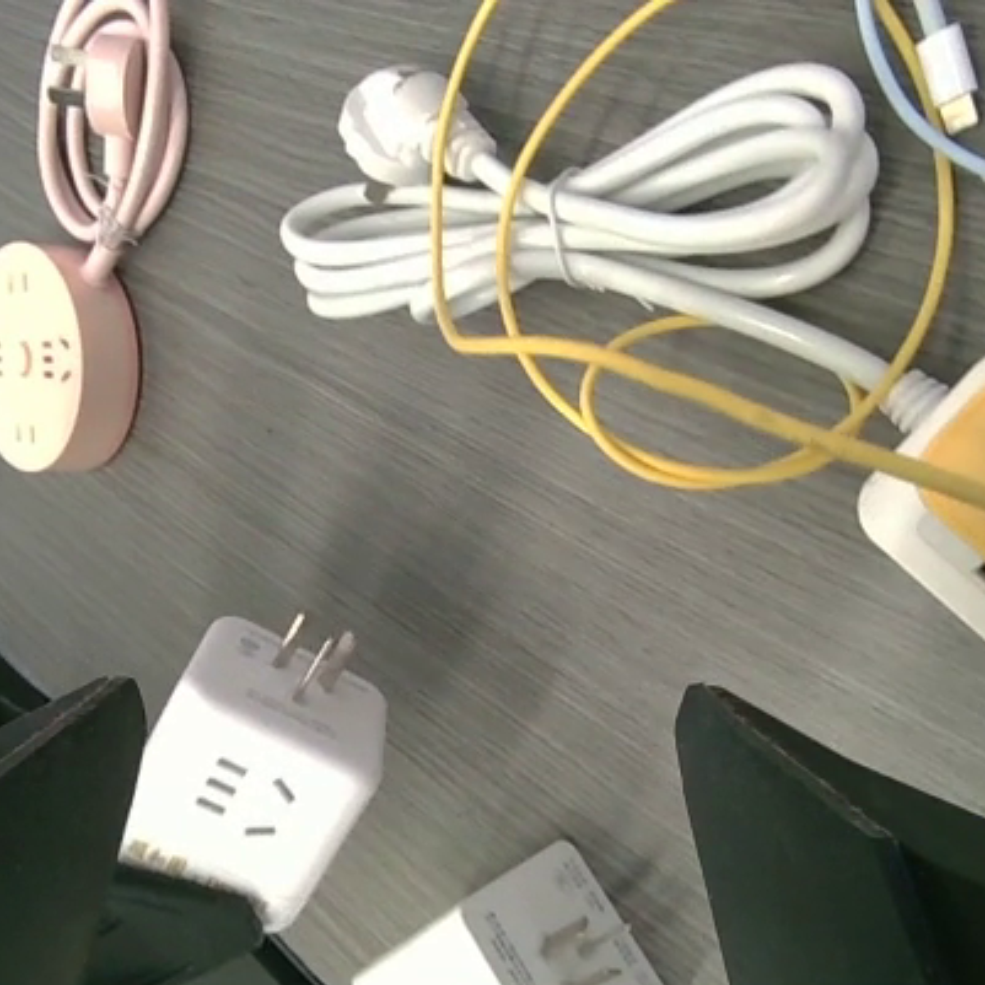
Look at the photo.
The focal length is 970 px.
Prompt: To slide the connector at (944, 50) toward the centre of the photo, which side of it should I push, left or right?
(A) right
(B) left
Response: A

Prompt: Seen from the wrist camera, should the robot steer its gripper right or left to retreat from the connector at (944, 50)?
(A) left
(B) right
Response: A

